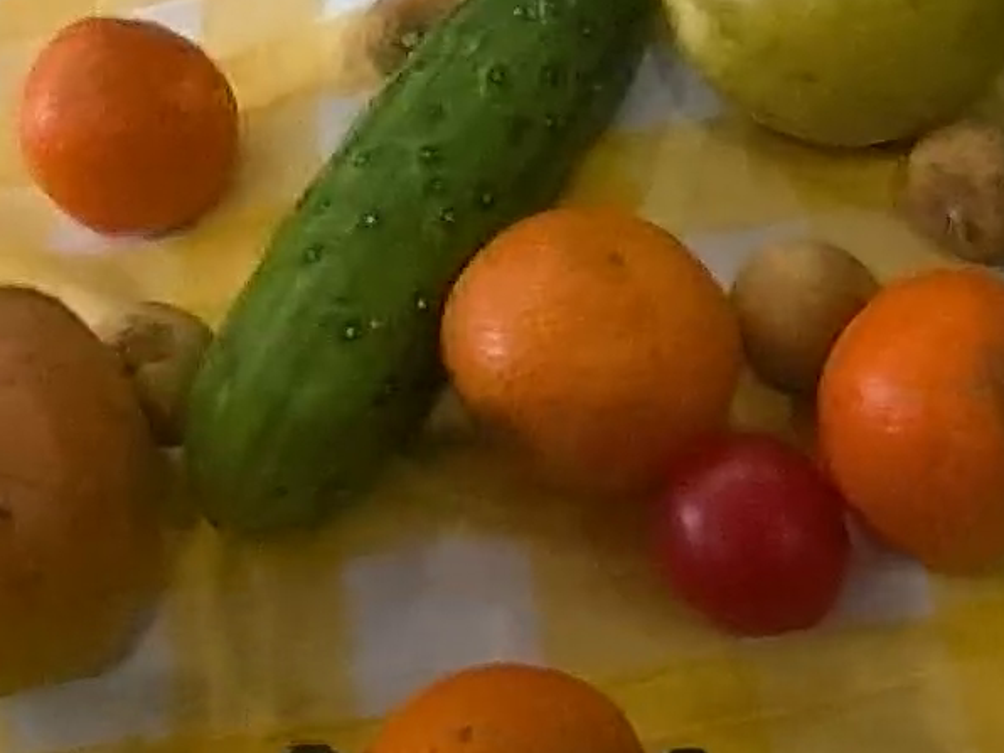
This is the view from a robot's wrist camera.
Turn the image a quarter turn anticlockwise: which of the red tomato located at x=750, y=534 or the cucumber located at x=421, y=206 is then nearer the right-hand edge?
the red tomato
If x runs from the photo's left edge rightward, is the yellow-green pear located at x=843, y=4's x minus the cucumber located at x=421, y=206's x negative?
no
With x set to the cucumber located at x=421, y=206's center column, would img[:, :x] contain the yellow-green pear located at x=843, y=4's center?
no
